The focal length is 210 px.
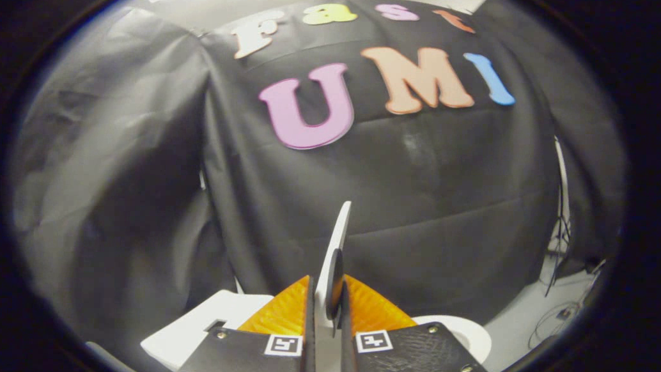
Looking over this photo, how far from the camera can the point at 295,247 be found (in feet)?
2.076

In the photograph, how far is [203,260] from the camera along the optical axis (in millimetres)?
441

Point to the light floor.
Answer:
(523,325)

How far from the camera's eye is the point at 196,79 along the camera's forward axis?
59.9cm

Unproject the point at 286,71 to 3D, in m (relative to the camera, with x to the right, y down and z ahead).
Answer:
(-0.157, -0.489, 0.659)

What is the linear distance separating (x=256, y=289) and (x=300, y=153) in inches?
20.33

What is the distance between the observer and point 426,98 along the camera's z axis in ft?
1.921

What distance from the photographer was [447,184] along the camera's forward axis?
577 millimetres

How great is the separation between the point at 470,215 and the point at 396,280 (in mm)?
338

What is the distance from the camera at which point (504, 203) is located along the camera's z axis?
53.6cm

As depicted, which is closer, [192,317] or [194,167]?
[192,317]

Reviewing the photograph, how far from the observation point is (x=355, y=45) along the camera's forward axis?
621 millimetres

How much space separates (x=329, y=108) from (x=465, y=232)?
0.632m

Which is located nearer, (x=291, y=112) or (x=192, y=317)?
(x=192, y=317)

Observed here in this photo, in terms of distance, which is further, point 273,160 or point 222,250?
point 273,160

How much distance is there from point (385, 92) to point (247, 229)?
0.667 metres

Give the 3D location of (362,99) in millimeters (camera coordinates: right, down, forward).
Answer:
(105, -321, 619)

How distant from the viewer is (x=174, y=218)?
0.416 meters
